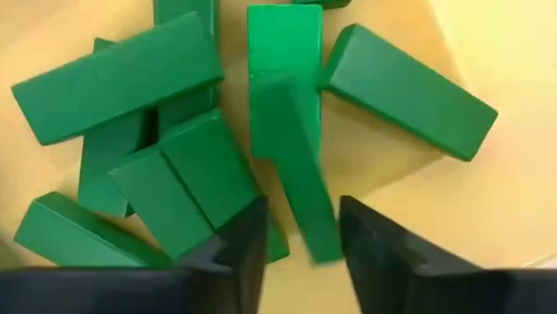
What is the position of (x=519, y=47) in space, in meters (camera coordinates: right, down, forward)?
(0.107, -0.048, 0.127)

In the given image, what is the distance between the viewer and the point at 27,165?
143 mm

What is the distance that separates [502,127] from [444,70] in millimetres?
40

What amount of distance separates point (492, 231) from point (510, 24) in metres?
0.10

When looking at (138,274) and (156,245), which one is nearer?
(138,274)

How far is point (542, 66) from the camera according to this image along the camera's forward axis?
0.422 feet

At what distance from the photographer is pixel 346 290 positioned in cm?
15.6

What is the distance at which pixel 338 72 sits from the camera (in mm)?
106

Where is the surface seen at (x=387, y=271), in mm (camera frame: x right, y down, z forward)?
(26, 28, 69)

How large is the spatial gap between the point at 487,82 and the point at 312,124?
85 mm

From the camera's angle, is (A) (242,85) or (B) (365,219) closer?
(B) (365,219)

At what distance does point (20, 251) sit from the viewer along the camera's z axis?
0.15 metres

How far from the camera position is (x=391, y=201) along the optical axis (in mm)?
144

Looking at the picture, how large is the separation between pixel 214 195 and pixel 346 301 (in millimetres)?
99

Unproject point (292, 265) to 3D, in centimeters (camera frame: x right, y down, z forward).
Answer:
(0.8, 5.7, 15.3)

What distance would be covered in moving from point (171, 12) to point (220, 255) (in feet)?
0.32

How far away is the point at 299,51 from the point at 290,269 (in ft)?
0.36

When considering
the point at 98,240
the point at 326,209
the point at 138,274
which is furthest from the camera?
the point at 98,240

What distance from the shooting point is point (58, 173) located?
143 mm

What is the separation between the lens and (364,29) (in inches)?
4.14

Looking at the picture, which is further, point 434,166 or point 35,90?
point 434,166

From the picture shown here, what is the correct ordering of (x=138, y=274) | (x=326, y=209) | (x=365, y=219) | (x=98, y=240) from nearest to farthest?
(x=138, y=274) → (x=365, y=219) → (x=326, y=209) → (x=98, y=240)

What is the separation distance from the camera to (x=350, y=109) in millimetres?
135
